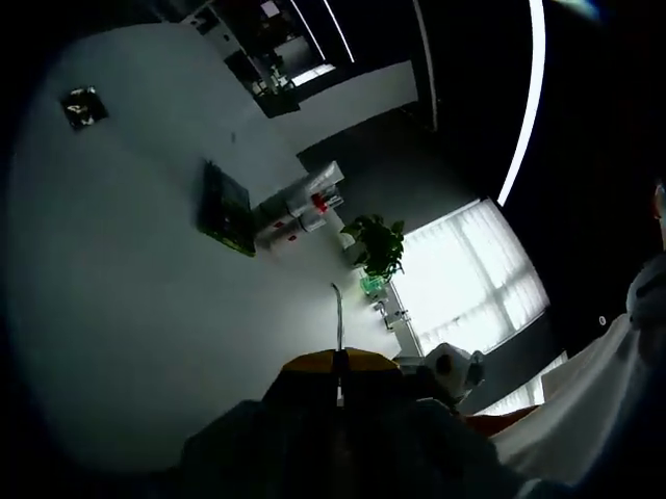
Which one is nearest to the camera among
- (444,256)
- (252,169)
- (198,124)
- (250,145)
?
(198,124)

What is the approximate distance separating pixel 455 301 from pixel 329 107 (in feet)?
9.355

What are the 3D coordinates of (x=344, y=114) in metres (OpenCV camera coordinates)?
(0.116, -1.828, 2.576)

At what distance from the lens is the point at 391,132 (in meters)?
3.285

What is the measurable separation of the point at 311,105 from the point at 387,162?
1.408 metres

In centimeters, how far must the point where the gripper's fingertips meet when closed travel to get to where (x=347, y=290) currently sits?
74.5

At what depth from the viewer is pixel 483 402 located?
5.098 feet

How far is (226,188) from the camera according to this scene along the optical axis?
327mm

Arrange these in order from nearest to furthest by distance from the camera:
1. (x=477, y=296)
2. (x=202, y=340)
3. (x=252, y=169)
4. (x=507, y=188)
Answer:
(x=202, y=340)
(x=252, y=169)
(x=507, y=188)
(x=477, y=296)

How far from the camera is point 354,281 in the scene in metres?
1.123

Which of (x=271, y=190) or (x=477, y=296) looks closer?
(x=271, y=190)

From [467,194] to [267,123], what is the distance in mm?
2714

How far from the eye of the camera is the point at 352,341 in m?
0.619

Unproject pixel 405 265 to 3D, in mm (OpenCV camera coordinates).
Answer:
(835, 192, 2572)

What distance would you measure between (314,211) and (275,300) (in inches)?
6.70

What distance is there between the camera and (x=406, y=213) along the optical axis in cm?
273.2

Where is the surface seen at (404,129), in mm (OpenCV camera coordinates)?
(1168, -2072, 3249)

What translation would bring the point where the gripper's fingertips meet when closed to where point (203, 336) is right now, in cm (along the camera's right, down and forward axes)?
(-12.9, 3.5, 5.2)

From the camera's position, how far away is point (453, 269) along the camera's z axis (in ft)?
7.703

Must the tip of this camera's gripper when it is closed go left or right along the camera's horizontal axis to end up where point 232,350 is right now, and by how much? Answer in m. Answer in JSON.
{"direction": "left", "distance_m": 0.112}

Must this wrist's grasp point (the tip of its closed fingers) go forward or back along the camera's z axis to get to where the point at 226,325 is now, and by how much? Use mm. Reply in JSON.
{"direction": "forward", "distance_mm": 91}

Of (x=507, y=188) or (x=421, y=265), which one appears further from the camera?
(x=421, y=265)

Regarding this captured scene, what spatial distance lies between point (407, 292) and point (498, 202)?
1600mm

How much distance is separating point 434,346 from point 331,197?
7.658ft

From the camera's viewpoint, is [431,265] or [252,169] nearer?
[252,169]

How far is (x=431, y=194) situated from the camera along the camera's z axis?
271.1 centimetres

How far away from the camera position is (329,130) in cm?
272.7
